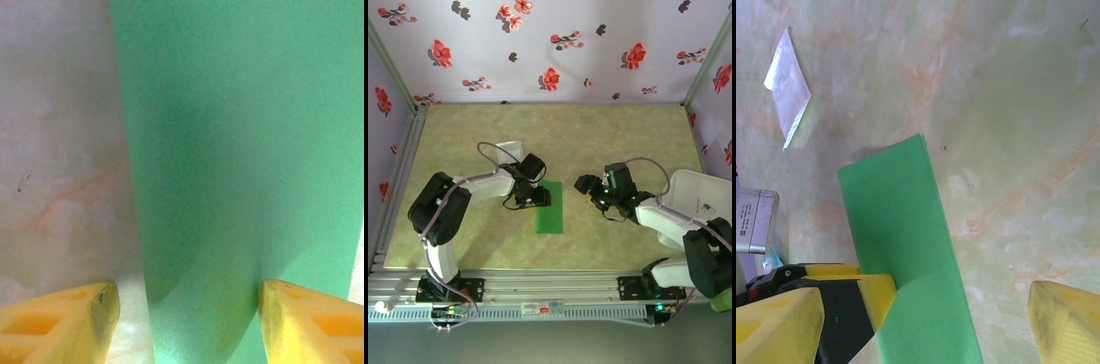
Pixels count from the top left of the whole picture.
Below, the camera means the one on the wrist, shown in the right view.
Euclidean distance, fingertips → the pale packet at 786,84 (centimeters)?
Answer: 33.8 centimetres
